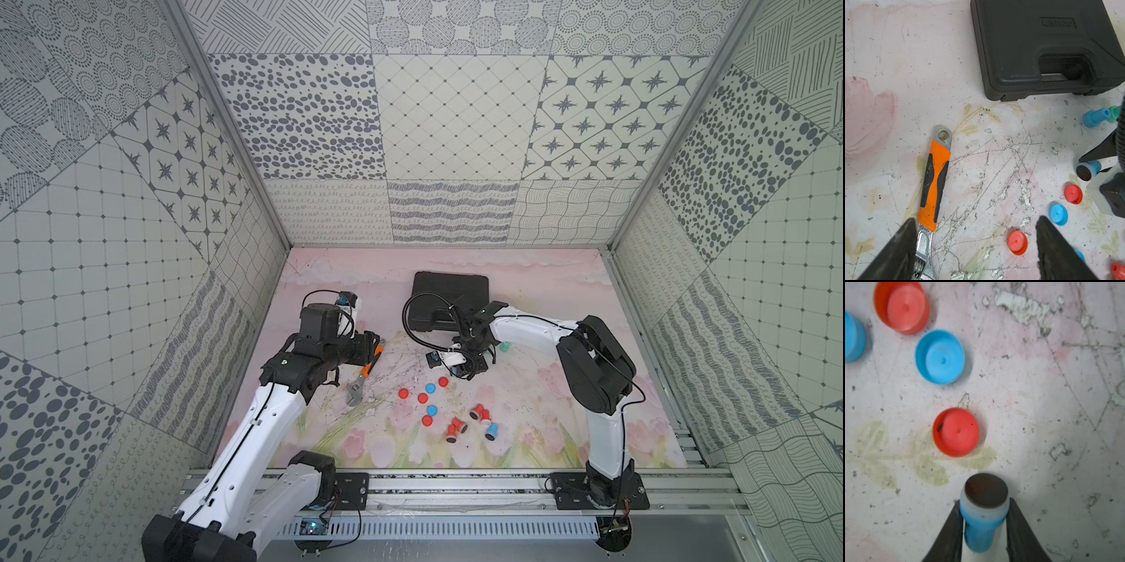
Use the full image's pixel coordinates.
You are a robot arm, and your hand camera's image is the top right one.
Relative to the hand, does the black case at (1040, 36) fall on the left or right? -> right
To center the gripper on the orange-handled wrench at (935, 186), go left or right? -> left
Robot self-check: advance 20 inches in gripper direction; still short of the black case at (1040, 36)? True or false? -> false
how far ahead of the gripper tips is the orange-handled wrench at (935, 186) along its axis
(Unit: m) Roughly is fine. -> 0.12
